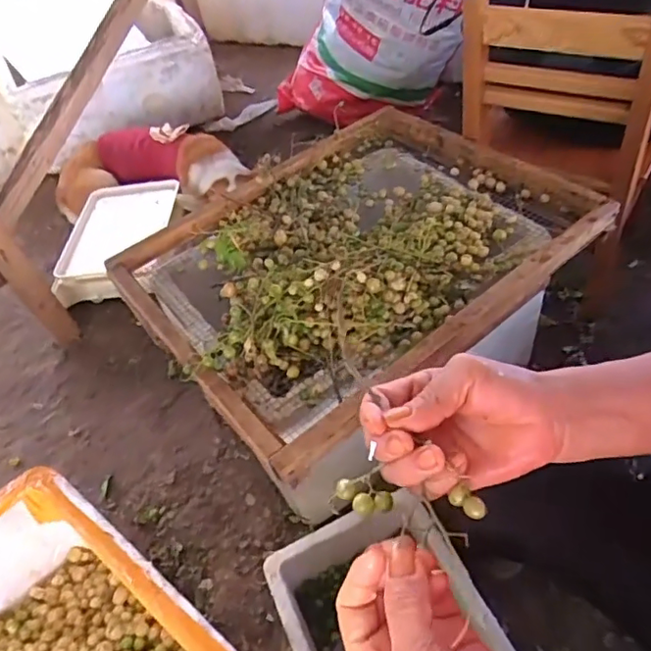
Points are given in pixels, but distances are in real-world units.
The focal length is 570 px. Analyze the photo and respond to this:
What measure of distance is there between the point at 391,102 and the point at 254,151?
41.9cm

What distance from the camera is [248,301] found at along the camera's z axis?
77.1 centimetres

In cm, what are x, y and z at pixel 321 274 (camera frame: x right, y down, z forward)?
(-0.5, -6.2, 68.7)

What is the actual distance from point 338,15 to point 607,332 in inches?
36.83

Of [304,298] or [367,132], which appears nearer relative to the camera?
[304,298]

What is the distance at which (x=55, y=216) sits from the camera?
5.012 feet

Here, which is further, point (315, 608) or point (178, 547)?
point (178, 547)

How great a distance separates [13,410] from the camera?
1.094 m

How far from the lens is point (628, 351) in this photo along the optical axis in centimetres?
102.3

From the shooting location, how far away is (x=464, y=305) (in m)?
0.713

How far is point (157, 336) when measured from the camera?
2.484ft

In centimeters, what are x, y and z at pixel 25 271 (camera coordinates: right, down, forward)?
(-55.1, -10.0, 105.1)

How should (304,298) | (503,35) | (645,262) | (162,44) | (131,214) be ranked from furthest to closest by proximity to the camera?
(162,44)
(131,214)
(645,262)
(503,35)
(304,298)

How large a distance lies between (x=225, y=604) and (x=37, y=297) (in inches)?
26.51

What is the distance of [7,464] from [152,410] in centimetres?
26.5

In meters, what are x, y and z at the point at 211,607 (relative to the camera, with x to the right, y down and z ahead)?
(-0.163, 0.402, 0.813)

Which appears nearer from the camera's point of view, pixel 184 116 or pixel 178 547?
pixel 178 547

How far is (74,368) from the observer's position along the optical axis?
114.1 cm

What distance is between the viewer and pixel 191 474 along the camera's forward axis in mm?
967

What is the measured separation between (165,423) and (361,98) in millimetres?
965

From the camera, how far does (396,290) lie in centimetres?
72.0

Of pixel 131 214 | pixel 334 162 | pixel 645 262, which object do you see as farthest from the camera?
pixel 131 214

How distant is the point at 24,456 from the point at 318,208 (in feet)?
2.264
